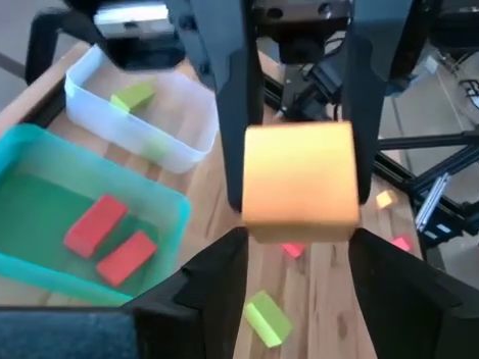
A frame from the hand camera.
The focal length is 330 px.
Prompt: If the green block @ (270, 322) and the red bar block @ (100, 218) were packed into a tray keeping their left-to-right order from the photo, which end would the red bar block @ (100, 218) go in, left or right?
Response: left

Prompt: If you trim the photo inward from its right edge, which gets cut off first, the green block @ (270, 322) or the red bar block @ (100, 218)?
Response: the green block

